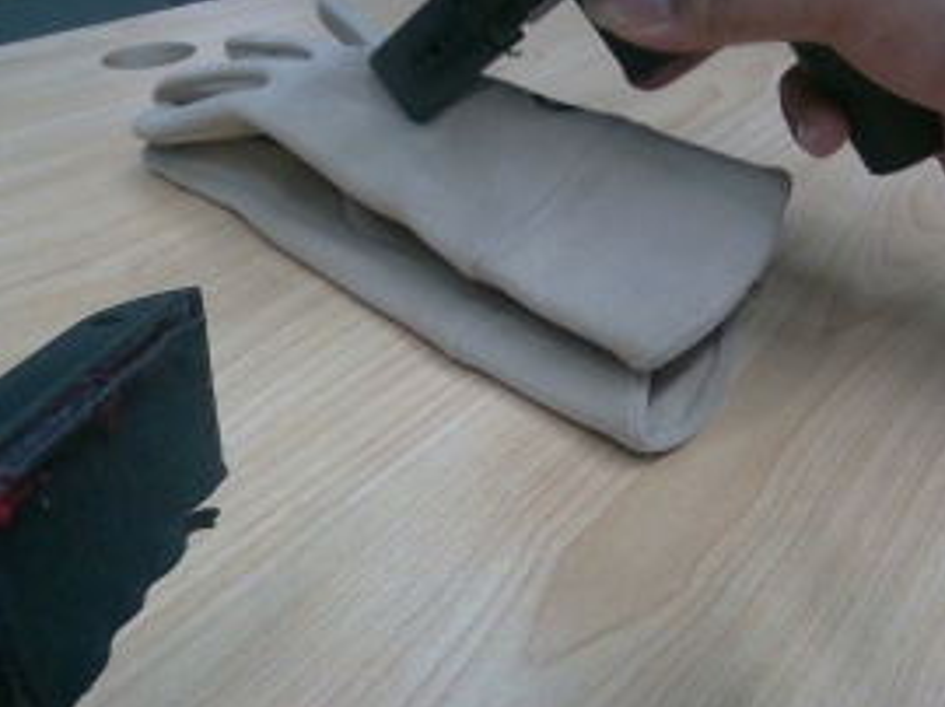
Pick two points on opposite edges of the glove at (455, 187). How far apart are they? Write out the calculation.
Real size ≈ 7.4 cm
Endpoints: (403, 323), (496, 81)
Apparent size = √((496 − 403)² + (323 − 81)²) = 259 px
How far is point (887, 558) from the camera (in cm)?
15.2
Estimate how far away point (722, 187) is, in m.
0.20
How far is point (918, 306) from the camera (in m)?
0.22
